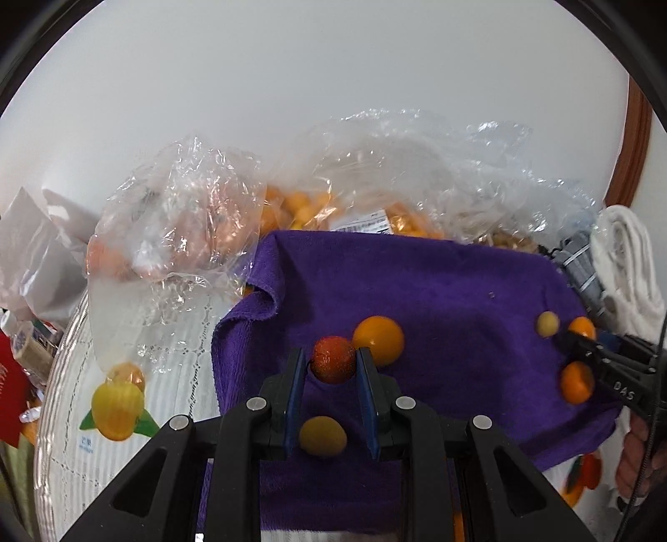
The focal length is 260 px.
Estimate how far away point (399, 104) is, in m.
0.223
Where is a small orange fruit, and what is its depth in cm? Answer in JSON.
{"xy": [379, 340], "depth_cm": 15.3}
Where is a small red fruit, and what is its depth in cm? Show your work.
Position in the image: (333, 358)
Opposite edges: (332, 336), (332, 384)
Span in pixels = 384 - 336 = 48 px
True span ≈ 2.3 cm
Depth = focal length × true span / span in pixels = 260 × 2.3 / 48 = 12.5 cm
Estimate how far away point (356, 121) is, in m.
0.231
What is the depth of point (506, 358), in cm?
17.3
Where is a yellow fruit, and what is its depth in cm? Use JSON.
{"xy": [323, 436], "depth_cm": 11.8}
